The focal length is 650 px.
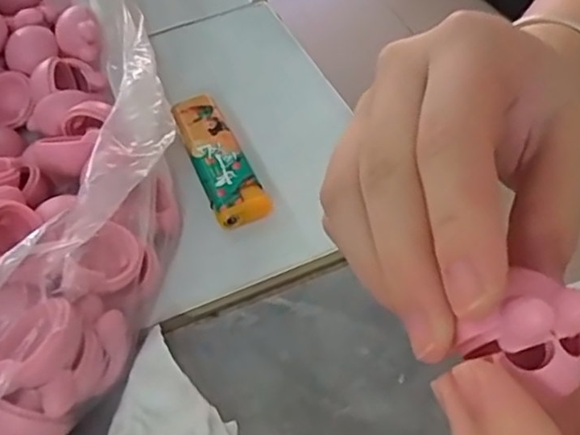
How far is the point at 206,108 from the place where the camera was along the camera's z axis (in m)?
0.310

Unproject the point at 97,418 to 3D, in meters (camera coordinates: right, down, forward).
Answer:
(-0.065, 0.068, 0.220)

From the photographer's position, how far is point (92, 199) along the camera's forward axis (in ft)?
0.769

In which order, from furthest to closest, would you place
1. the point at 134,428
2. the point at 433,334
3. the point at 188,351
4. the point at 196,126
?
the point at 196,126
the point at 188,351
the point at 134,428
the point at 433,334

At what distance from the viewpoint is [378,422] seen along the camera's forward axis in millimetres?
219

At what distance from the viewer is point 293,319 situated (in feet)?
0.806

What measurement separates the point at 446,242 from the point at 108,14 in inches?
9.82

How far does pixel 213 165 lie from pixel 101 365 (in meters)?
0.105

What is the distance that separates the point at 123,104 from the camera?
0.276 metres

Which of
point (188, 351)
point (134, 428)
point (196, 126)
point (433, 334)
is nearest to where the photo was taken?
point (433, 334)

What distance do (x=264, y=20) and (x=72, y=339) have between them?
0.796 feet

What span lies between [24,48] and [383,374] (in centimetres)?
24.0

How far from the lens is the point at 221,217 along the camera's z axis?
0.883 feet

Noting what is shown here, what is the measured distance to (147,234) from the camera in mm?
252

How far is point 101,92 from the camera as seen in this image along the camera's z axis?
12.42 inches

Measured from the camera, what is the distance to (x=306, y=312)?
247 mm

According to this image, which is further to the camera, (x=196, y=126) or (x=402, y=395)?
(x=196, y=126)

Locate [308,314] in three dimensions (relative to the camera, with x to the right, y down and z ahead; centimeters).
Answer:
(0.7, 3.6, 24.6)

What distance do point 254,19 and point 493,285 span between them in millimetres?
284

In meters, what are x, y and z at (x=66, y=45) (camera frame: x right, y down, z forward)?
(-0.113, -0.087, 0.319)

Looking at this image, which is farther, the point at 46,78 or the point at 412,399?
the point at 46,78

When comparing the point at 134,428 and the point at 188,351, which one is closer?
the point at 134,428
